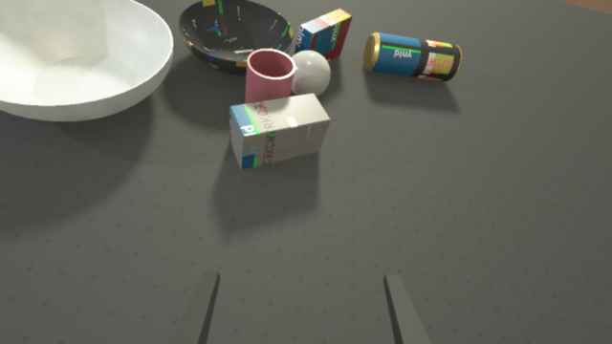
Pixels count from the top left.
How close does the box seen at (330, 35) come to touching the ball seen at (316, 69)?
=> 0.6 centimetres
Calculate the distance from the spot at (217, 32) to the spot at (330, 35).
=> 15.7 centimetres
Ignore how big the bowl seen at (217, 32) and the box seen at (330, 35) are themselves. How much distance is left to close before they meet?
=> 0.4 centimetres
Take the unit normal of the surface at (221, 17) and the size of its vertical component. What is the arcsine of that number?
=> 35 degrees
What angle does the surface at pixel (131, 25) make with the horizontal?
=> 54 degrees
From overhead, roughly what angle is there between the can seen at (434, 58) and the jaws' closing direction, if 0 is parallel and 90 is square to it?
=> 4 degrees
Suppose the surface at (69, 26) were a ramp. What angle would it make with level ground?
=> 44 degrees
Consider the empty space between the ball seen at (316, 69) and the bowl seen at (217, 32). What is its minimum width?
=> 0.8 centimetres
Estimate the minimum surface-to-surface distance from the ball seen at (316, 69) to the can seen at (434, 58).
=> 8.0 centimetres
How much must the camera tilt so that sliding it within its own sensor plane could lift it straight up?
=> 52 degrees
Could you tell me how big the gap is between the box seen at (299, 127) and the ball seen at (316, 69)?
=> 3.4 centimetres
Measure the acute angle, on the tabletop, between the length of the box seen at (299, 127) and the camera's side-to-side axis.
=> 25 degrees
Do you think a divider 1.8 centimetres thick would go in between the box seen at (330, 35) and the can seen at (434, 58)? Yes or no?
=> yes
